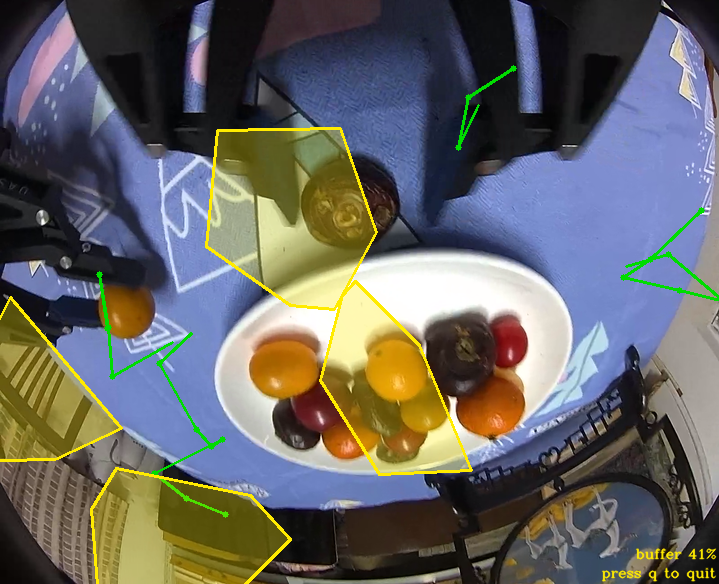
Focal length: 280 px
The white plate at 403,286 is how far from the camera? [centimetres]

14.7 centimetres

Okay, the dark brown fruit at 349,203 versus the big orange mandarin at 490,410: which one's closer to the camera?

the dark brown fruit

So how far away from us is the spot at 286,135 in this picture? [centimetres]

10.4 centimetres

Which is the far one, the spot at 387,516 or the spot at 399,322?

the spot at 387,516

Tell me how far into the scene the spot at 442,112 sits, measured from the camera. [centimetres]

10.1 centimetres

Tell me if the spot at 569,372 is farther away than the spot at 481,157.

yes

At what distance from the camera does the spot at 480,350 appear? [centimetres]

14.1 centimetres

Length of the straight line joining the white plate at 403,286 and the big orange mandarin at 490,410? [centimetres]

8.9 centimetres

